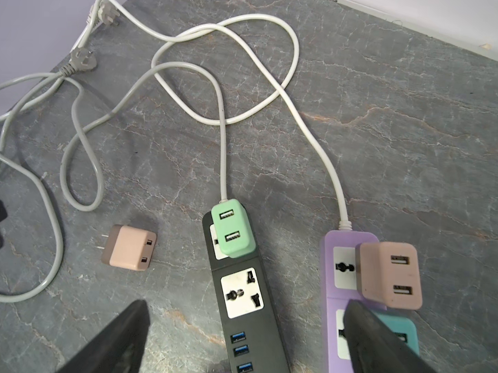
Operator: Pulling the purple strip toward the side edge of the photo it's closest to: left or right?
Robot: Right.
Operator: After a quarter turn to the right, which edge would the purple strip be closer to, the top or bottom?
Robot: Bottom.
